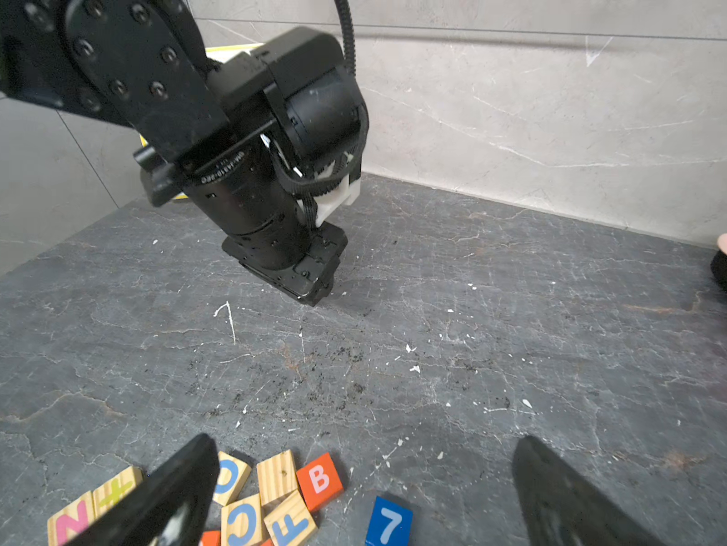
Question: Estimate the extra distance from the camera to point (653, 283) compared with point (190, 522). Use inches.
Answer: 12.2 in

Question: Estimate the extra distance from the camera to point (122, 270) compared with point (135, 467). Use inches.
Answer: 7.4 in

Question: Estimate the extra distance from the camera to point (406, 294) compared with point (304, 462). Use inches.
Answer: 5.0 in

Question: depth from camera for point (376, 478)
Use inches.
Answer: 10.3 in

